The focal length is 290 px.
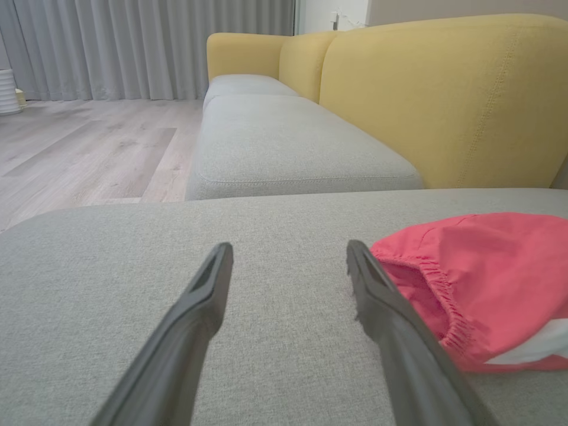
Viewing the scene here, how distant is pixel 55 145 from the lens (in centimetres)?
182.0

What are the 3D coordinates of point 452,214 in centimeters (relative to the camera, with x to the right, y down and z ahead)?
(23.7, 0.2, 40.2)

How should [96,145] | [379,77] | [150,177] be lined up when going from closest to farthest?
[379,77]
[150,177]
[96,145]

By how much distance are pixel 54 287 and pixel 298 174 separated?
1.542 feet

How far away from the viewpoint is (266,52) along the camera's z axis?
2588 millimetres

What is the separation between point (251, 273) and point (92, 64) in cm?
389.7

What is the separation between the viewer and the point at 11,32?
112.57 inches

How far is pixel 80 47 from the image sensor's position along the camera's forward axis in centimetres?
306.5

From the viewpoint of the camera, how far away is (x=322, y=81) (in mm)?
1533

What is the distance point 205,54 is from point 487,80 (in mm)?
3413

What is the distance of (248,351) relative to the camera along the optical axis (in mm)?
210

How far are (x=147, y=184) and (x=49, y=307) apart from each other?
1.227 m

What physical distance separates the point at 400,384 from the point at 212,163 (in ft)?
2.111

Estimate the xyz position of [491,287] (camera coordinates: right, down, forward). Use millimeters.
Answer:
(155, 56, 208)

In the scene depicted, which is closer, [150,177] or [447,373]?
[447,373]

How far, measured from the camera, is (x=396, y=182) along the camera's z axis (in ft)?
2.214

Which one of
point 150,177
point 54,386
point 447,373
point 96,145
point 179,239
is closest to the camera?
point 447,373

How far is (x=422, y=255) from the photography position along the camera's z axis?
22.4cm

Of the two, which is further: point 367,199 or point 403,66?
point 403,66

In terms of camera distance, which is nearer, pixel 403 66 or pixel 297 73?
pixel 403 66

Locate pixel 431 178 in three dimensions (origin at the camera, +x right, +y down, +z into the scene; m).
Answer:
(0.376, -0.087, 0.735)

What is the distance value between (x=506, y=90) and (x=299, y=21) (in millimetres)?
2987

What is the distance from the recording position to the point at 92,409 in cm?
17.3
